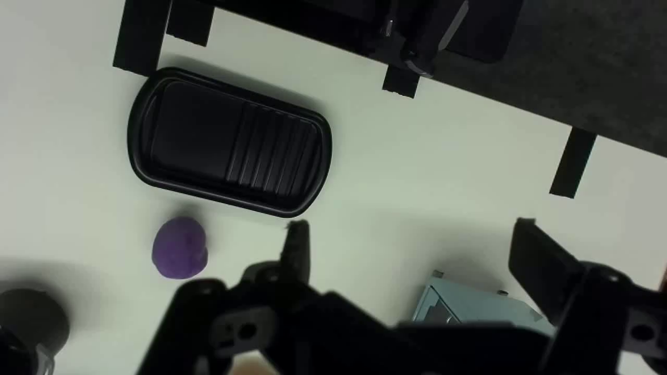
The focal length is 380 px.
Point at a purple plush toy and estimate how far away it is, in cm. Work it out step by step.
Position in the image: (179, 245)
Edges: (180, 217), (180, 278)
Size in the image = 278 - 217 = 61 px
Physical size ≈ 7.9 cm
Distance = focal length · physical size / size in the image = 380 · 7.9 / 61 = 49.2 cm
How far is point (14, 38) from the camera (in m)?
0.45
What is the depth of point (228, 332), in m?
0.11
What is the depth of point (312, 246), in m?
0.58
